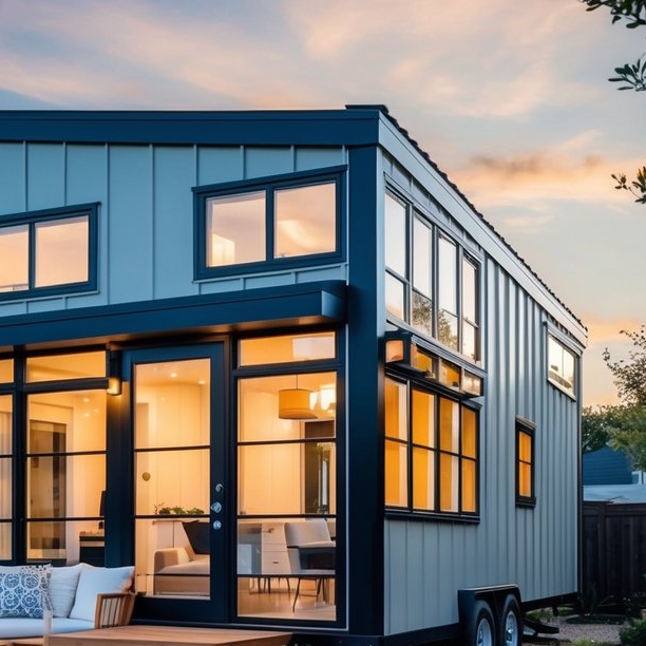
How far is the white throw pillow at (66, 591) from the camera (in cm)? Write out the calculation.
Endpoints: (66, 566), (57, 618)
True size ≈ 42.0 cm
Size in the image = sqrt((66 - 57)^2 + (618 - 566)^2) = 53 px
Focal length ≈ 1200 px
Depth = focal length * true size / size in the image = 1200 * 42.0 / 53 = 950.9 cm
